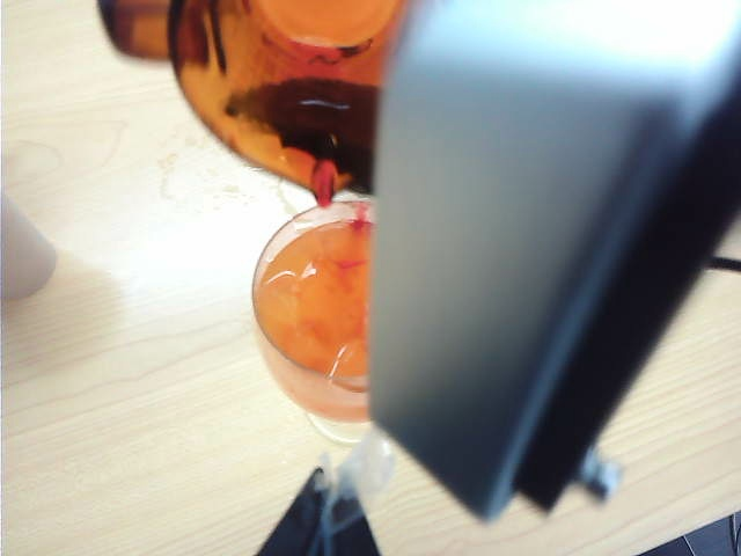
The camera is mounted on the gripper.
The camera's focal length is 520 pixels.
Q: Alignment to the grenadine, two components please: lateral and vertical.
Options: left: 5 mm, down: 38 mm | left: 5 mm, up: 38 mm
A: left: 5 mm, up: 38 mm
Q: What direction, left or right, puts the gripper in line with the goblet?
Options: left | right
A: left
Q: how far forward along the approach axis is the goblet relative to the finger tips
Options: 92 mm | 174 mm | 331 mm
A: 92 mm
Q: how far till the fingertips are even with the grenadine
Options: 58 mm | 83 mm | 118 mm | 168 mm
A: 58 mm
